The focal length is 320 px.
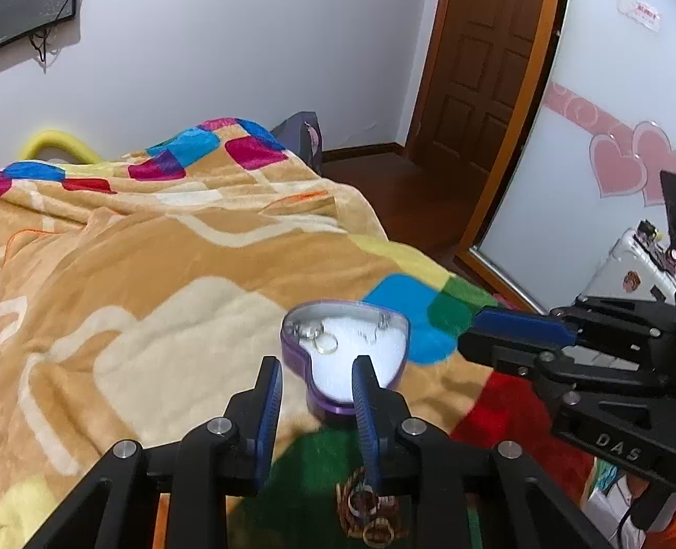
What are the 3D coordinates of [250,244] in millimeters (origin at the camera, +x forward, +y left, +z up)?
(329, 93, 32)

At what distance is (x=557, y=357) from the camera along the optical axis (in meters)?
0.111

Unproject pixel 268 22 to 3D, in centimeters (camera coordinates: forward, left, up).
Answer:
(105.8, 28.3, 112.4)

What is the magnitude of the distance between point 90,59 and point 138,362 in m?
1.248

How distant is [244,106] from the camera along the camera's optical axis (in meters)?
1.297

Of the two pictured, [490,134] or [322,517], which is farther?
[490,134]

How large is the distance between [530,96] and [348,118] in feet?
3.841

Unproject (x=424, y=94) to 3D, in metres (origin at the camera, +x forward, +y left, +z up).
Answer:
(1.784, -0.573, 1.172)

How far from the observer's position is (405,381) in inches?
9.47

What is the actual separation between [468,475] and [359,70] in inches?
75.41

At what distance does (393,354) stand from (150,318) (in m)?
0.206

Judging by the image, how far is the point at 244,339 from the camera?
0.255 m

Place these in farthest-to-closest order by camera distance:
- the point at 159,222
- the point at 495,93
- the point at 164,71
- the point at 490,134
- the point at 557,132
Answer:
the point at 490,134
the point at 495,93
the point at 164,71
the point at 557,132
the point at 159,222

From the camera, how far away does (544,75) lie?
0.731m

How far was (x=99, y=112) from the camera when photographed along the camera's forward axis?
2.843 feet

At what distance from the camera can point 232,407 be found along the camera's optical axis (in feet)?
0.292

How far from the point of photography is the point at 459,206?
175.8cm

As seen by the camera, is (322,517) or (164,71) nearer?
(322,517)

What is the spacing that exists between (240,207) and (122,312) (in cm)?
30.3

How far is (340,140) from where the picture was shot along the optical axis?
183.6 cm

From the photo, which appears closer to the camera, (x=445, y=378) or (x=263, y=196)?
(x=445, y=378)

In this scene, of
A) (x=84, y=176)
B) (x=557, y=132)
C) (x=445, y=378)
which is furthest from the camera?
(x=557, y=132)

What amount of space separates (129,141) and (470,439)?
1.450 meters
